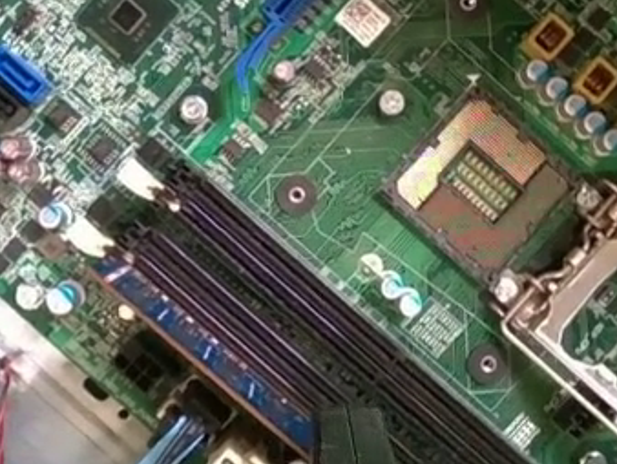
Going by the picture, should the square processor socket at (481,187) be shifted right or left to make it more off-centre? Answer: right
Turning the picture 90 degrees anticlockwise into portrait, which half would hold the square processor socket, the top or bottom? Answer: top
Scanning this image right to left, as in Arabic, would you reach the motherboard at (435,95) before or after the centre? Answer: before
